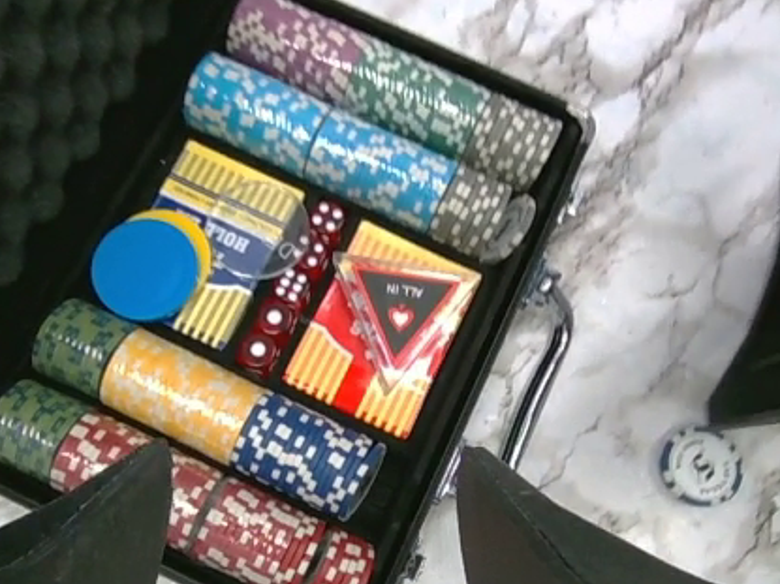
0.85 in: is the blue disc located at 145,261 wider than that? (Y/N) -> Y
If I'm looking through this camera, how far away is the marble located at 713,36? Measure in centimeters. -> Close to 43.2 cm.
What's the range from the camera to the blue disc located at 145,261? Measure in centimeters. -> The camera is 34.8 cm from the blue disc located at 145,261.
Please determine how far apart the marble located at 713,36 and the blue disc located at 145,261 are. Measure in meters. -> That's roughly 0.355 m.
